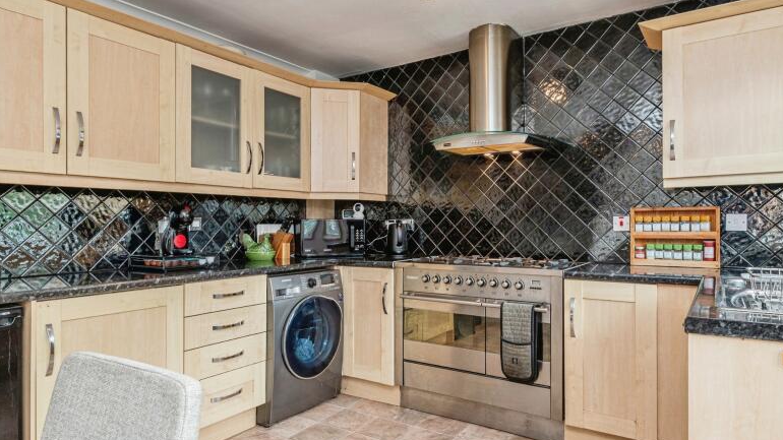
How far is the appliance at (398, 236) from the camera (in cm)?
325.6
